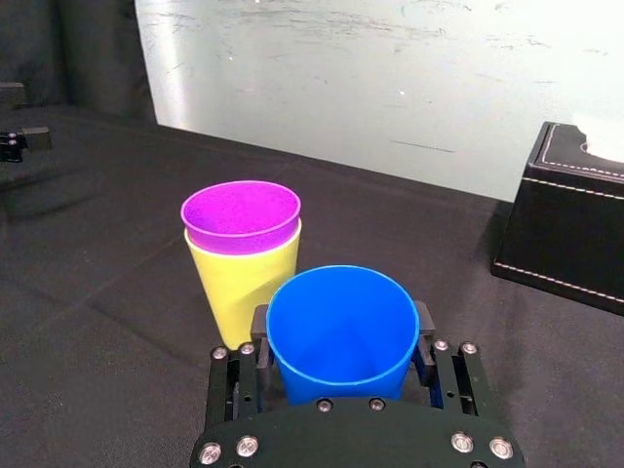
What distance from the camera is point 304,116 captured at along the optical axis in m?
0.802

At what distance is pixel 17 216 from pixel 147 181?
13.2 cm

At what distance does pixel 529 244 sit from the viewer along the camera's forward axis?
11.02 inches

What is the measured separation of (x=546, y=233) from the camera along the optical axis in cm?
27.0

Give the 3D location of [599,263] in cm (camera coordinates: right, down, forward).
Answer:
(19.4, 1.6, 26.0)

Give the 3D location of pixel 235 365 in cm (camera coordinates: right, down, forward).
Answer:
(-3.3, 5.1, 15.7)

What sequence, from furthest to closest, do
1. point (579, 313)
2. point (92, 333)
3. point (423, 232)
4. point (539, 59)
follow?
point (539, 59) > point (423, 232) > point (579, 313) > point (92, 333)

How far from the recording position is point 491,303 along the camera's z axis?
280 mm

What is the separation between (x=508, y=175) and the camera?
0.648 meters

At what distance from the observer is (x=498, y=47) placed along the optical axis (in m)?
0.568

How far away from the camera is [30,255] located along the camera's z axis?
0.324 meters

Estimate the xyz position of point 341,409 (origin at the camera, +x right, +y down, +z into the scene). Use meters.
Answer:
(0.008, 0.054, 0.121)

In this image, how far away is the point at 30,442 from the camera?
19.0 centimetres

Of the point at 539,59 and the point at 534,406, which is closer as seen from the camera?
the point at 534,406

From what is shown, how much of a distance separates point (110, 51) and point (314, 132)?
1.498 feet

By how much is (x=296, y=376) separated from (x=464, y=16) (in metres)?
0.620

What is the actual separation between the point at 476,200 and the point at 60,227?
424 millimetres

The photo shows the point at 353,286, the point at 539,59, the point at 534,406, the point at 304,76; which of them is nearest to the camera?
the point at 353,286

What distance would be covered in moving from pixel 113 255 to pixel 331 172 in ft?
0.865

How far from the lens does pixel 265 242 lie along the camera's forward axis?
18.4cm

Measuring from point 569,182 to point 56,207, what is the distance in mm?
463

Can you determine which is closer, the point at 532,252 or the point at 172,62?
the point at 532,252

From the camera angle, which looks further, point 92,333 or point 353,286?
point 92,333
